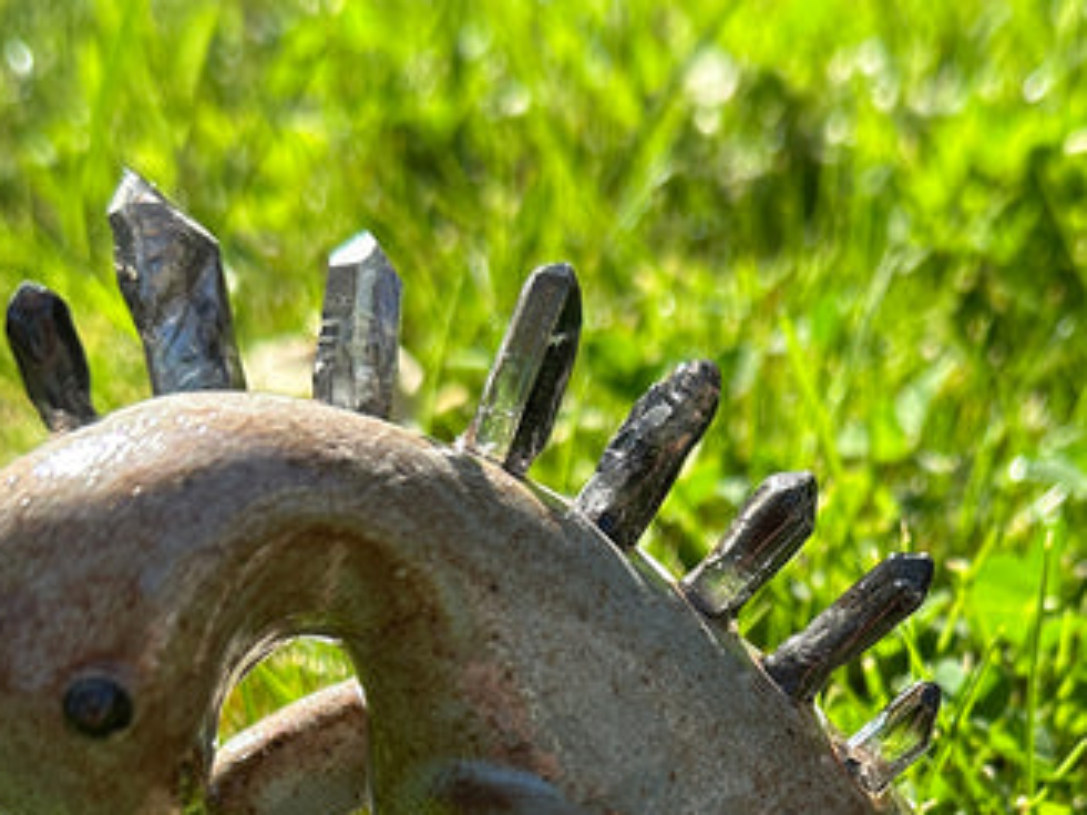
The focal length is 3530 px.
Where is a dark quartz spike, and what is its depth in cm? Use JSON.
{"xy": [174, 291], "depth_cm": 29.1}
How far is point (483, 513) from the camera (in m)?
0.29
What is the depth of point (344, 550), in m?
0.28
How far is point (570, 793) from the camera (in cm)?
28.6
